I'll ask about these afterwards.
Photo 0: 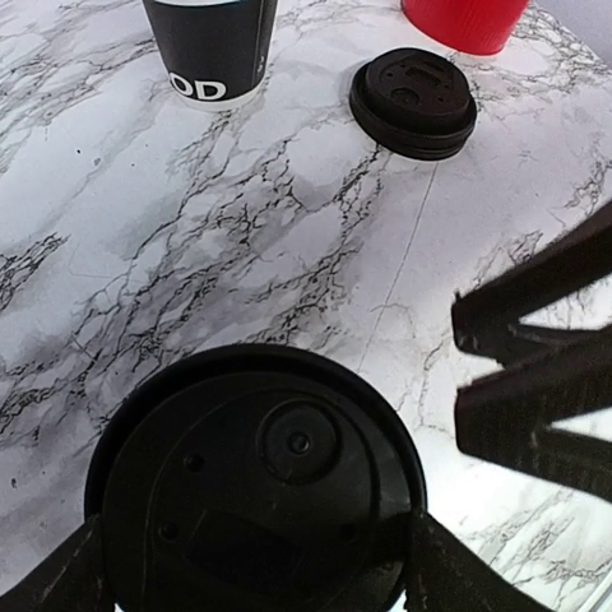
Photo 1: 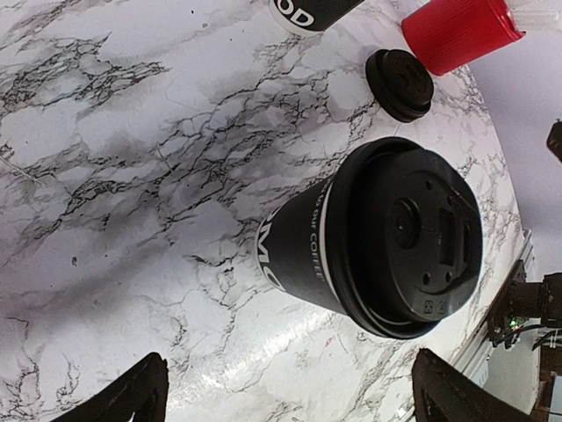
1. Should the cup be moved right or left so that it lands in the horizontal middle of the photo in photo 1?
Left.
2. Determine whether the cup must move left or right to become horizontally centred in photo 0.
Right.
